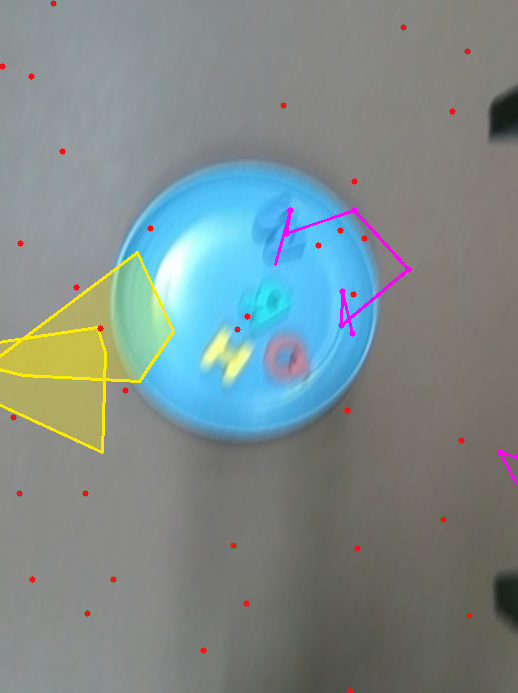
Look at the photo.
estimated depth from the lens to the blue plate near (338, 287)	56.3 centimeters
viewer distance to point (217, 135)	54.9 centimeters
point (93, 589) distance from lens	55.9 centimeters
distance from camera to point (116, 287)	52.2 centimeters
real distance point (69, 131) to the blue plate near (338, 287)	23.3 centimeters
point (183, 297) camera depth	54.9 centimeters
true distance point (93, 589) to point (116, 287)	22.9 centimeters
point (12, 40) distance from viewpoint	51.8 centimeters
